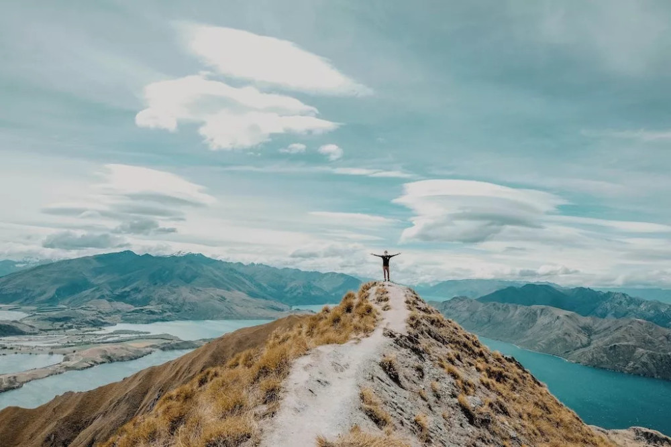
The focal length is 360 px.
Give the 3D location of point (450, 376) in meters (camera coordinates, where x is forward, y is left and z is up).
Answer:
(30.20, -9.56, -12.76)

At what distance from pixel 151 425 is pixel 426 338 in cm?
2439

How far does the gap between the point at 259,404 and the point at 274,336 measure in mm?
17715

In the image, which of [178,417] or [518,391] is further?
[518,391]

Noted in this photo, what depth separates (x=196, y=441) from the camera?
14938mm

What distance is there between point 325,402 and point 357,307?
23196mm

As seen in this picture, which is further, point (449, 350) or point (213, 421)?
point (449, 350)

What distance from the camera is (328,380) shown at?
68.7ft

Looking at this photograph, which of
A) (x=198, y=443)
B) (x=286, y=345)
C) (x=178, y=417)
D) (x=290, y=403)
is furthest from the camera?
(x=286, y=345)

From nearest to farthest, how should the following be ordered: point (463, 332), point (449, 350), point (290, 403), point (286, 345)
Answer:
point (290, 403), point (286, 345), point (449, 350), point (463, 332)

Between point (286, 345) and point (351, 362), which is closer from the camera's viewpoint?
point (351, 362)

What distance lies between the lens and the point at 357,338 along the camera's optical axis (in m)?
31.4

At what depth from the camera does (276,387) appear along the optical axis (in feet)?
61.7

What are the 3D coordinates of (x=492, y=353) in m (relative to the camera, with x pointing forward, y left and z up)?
(48.50, -20.90, -17.36)

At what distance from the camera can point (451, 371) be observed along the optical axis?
31.2 meters

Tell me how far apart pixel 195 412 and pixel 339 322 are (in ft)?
63.5

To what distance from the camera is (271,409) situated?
16.9m

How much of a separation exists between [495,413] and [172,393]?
82.1 feet

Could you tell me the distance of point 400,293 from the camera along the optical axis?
156 feet

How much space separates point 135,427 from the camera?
22.6 m

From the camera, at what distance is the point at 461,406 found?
2619cm

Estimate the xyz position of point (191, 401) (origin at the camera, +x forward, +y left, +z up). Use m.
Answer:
(24.89, 9.85, -12.22)

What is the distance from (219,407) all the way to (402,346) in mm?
16781
